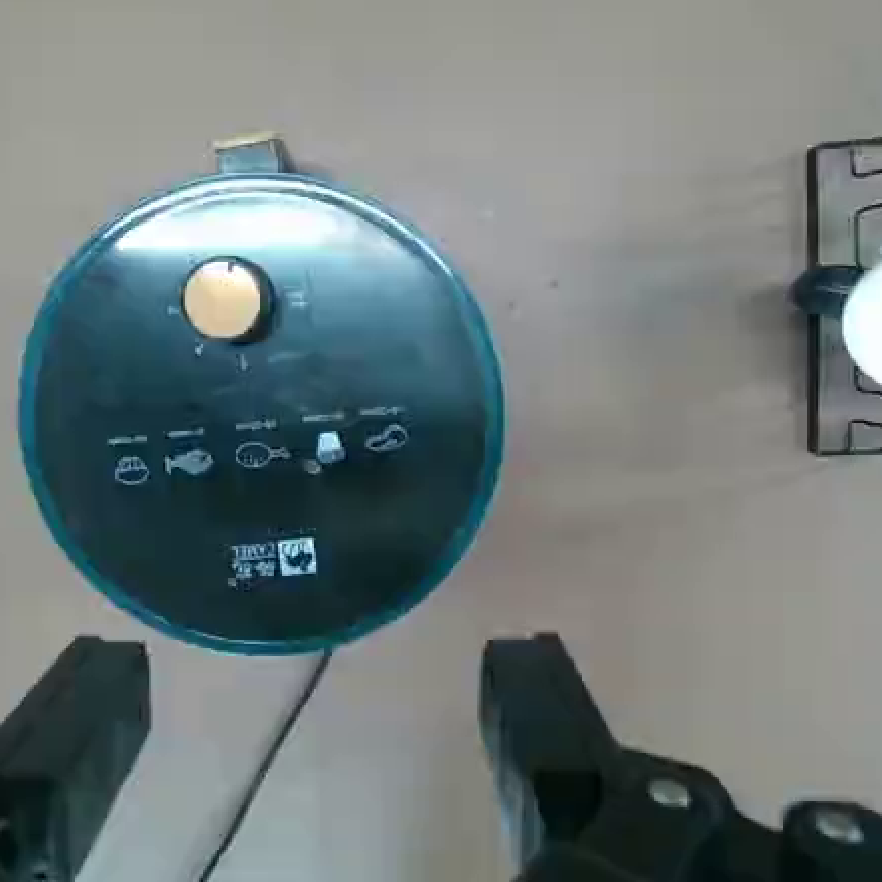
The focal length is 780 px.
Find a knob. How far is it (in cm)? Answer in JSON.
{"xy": [228, 297], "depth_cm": 30.5}
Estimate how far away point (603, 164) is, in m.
0.57
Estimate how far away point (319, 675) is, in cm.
62.2
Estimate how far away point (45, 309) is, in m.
0.33
